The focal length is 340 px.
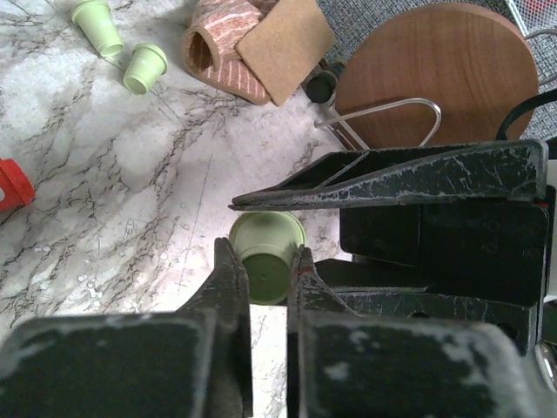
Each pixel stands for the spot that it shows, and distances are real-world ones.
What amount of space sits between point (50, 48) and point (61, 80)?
0.034 metres

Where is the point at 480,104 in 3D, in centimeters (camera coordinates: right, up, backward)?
(25.1, 13.1, -41.8)

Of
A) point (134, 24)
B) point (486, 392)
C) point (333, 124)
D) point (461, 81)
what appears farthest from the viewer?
point (333, 124)

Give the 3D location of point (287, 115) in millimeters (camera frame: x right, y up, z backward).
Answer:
(13, 136, -487)

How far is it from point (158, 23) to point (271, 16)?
0.464ft

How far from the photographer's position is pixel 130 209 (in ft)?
0.975

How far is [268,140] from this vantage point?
0.443 meters

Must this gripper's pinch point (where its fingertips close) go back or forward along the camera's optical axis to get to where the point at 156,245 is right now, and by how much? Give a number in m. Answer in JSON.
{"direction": "forward", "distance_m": 0.151}

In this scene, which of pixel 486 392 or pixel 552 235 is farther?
pixel 552 235

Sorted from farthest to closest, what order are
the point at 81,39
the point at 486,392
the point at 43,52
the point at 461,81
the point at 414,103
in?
the point at 414,103 → the point at 461,81 → the point at 81,39 → the point at 43,52 → the point at 486,392

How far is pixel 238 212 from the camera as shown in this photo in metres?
0.369

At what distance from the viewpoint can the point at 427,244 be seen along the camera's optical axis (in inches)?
6.70

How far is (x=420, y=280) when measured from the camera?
0.516ft

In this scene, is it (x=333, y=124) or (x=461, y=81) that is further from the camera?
(x=333, y=124)

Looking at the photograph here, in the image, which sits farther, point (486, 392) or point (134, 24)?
point (134, 24)

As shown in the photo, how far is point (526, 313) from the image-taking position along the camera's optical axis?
134 mm

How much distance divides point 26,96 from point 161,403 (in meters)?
0.335

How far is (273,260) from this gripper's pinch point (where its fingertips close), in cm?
3.1

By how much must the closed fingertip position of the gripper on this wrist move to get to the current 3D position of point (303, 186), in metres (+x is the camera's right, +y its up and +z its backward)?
(0.018, 0.029, -0.016)

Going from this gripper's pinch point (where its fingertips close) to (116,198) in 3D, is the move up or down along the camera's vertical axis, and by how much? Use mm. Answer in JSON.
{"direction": "up", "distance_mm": 28}

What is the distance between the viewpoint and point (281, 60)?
1.513ft

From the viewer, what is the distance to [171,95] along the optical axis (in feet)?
1.215

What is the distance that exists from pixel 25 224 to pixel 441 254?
27.6cm

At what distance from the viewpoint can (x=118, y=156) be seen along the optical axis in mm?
308

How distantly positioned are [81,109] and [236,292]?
0.953 feet

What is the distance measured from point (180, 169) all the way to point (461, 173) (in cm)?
27.0

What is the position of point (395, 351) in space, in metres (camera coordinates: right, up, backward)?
(0.011, -0.013, -0.032)
